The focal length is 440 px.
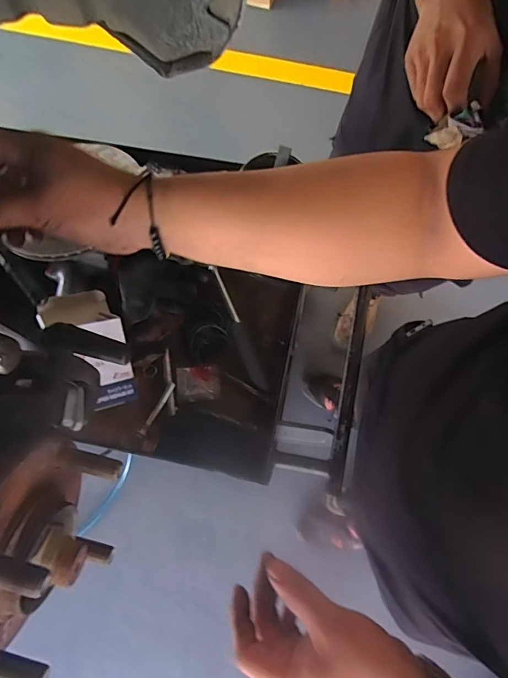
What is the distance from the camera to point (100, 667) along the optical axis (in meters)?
1.226

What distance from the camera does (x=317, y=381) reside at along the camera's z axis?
1392 mm

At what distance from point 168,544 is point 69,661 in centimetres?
39.1

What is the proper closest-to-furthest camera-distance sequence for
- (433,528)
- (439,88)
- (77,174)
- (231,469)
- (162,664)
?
(77,174), (433,528), (439,88), (231,469), (162,664)

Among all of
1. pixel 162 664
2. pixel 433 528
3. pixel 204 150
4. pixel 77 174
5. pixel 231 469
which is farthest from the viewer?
pixel 204 150

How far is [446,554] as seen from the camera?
320 millimetres

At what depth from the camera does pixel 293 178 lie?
12.93 inches

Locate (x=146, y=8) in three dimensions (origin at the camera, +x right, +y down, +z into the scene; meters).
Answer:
(-0.074, -0.228, 0.304)

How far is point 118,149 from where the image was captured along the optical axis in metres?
0.675

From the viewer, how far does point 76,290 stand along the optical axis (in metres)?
0.603

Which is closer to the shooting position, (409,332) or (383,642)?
(383,642)

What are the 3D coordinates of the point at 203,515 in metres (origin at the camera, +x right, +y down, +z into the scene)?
(-0.154, 0.534, 1.331)

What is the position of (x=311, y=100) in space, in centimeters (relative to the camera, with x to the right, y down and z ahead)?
(22.3, -93.1, 172.1)

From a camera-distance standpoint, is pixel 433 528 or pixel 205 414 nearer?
pixel 433 528

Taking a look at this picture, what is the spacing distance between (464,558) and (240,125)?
1.866 meters

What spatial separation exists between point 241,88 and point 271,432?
5.206 ft

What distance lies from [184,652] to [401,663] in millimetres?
1202

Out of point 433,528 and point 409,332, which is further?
point 409,332

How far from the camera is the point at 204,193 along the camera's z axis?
0.314m

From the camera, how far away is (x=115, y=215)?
302 mm

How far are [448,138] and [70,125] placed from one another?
6.152 ft

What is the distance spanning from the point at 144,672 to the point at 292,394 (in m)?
0.879

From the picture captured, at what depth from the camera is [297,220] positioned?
323 millimetres
